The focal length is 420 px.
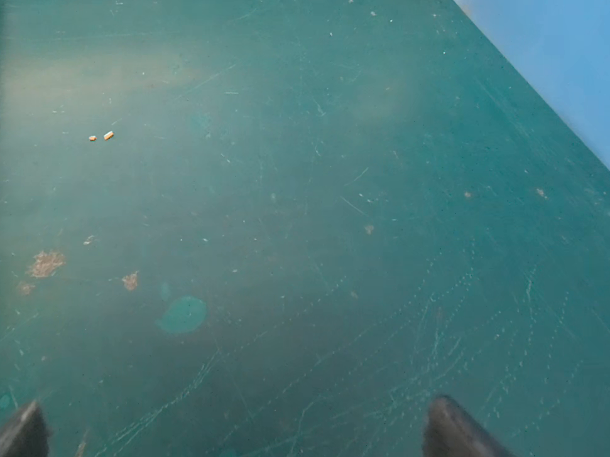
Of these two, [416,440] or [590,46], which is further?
[590,46]

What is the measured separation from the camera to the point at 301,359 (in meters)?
0.18

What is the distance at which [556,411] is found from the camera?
191mm

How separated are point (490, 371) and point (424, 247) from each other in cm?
5.8

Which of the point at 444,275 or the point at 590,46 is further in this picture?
the point at 590,46

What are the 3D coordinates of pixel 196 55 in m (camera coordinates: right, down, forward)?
(-0.077, -0.115, 0.286)

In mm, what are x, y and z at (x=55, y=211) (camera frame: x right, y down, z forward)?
(-126, -8, 194)

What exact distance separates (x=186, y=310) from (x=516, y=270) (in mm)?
158

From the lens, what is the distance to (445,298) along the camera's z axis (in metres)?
0.21

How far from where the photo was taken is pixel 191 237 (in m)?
0.20

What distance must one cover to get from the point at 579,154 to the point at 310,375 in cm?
21.5

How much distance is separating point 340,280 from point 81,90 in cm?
19.4

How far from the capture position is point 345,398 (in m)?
0.17

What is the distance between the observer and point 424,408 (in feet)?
0.59

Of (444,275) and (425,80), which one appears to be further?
(425,80)

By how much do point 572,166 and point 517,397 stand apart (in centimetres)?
14.7

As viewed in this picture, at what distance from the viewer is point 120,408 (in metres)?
0.15

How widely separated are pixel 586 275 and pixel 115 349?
0.721 ft

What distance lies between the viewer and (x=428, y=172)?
10.07 inches

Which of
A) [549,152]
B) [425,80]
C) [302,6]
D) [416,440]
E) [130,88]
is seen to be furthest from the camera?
[302,6]

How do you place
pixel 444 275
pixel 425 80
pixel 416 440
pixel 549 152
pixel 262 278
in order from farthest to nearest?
1. pixel 425 80
2. pixel 549 152
3. pixel 444 275
4. pixel 262 278
5. pixel 416 440

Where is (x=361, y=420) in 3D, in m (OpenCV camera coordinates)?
(0.019, 0.067, 0.172)

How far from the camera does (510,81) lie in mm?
322
